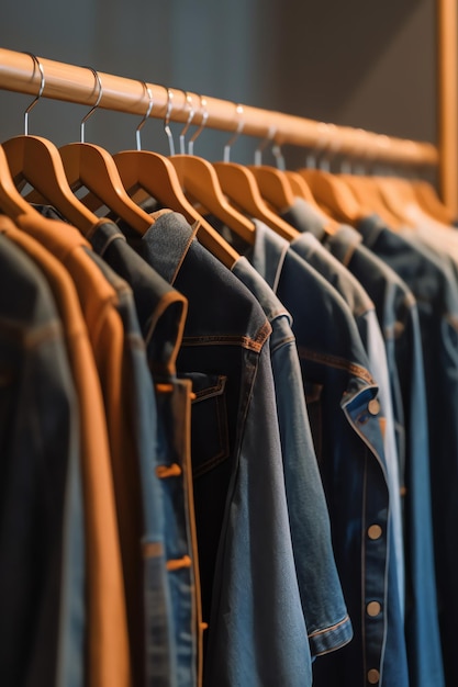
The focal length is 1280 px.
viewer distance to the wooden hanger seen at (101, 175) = 1.64 m
